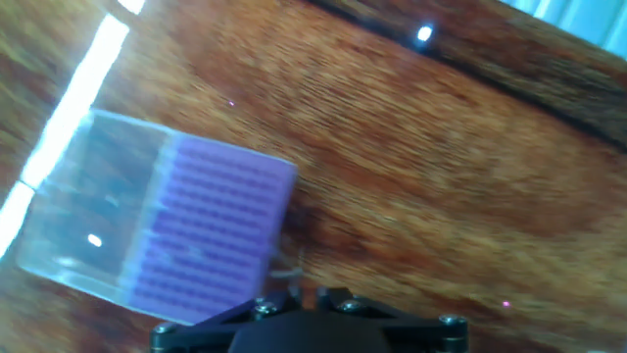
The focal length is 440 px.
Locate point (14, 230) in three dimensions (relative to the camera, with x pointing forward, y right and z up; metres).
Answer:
(0.342, -0.233, -0.045)

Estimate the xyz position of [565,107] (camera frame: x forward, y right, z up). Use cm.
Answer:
(33.9, 19.0, 5.0)

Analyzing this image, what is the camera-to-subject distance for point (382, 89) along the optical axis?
1.117ft

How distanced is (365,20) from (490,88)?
0.109m

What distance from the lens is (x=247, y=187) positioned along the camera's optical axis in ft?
0.970

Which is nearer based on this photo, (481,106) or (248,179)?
(248,179)

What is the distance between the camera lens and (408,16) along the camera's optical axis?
0.341 m

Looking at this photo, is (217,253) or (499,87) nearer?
(217,253)

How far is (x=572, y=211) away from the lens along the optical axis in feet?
1.109

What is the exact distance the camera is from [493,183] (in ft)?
1.112

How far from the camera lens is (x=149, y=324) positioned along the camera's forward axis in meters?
0.339

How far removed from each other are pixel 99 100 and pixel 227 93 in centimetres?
9.9

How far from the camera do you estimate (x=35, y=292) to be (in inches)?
13.40

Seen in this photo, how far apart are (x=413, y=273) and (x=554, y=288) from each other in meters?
0.107

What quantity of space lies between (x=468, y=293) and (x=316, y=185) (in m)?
0.142

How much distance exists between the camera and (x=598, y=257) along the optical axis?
0.337m

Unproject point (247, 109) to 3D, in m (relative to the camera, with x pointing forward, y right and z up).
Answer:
(0.342, -0.053, 0.049)

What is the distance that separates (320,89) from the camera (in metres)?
0.341

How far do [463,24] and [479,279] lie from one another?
0.196 meters

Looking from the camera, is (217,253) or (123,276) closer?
(217,253)

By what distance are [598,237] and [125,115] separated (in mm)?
373
